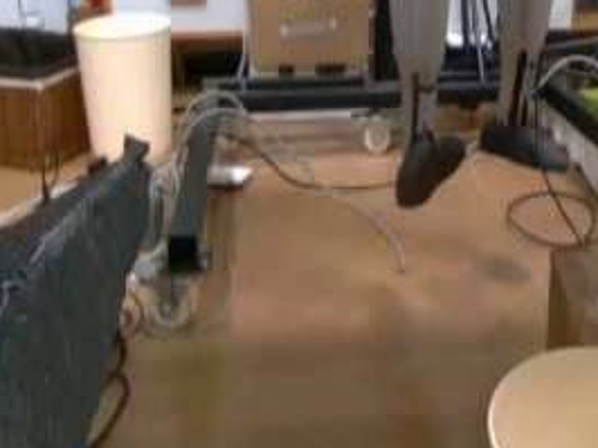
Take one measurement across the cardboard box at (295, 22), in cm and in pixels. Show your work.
Physical size ≈ 33.9 cm
Opposite edges: (250, 22), (367, 22)
Size in the image = 367 - 250 = 117 px
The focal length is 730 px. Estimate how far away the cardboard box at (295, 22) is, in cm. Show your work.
Depth = focal length · physical size / size in the image = 730 · 33.9 / 117 = 211.5 cm
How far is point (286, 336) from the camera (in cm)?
127.0
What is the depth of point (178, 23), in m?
2.248
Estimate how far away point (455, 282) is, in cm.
142.2
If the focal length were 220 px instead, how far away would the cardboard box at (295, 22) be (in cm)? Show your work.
Depth = focal length · physical size / size in the image = 220 · 33.9 / 117 = 63.7 cm
